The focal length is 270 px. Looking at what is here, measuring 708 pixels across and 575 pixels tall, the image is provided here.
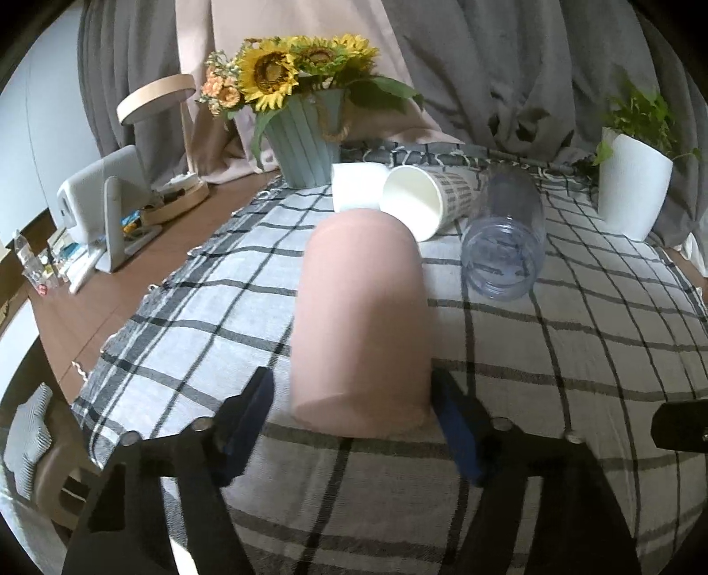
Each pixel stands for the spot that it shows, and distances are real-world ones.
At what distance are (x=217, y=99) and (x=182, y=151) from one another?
1.784ft

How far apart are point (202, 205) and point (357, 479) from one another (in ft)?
1.81

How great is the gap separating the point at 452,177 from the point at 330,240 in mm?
179

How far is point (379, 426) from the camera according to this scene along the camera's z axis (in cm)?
10.0

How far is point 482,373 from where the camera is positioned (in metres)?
0.14

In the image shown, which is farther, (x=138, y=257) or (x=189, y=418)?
(x=138, y=257)

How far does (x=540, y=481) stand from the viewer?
8.5 cm

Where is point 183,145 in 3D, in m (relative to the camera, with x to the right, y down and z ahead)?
(-0.514, -0.475, 0.618)

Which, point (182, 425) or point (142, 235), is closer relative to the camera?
point (182, 425)

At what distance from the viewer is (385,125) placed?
1.513ft

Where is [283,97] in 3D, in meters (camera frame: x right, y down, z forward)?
(-0.081, -0.243, 0.251)

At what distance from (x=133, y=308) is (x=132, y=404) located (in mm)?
143

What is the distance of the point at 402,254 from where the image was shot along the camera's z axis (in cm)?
13.4

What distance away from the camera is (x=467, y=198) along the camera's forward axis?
9.89 inches

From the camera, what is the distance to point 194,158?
1.769 ft

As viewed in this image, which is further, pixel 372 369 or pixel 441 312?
pixel 441 312

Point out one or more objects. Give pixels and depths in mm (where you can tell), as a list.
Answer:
- clear bottle (505, 235)
- pink cup (361, 319): 107 mm
- paper cup (425, 201): 222 mm
- checked tablecloth (553, 398): 116 mm

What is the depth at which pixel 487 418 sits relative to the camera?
7.4 centimetres
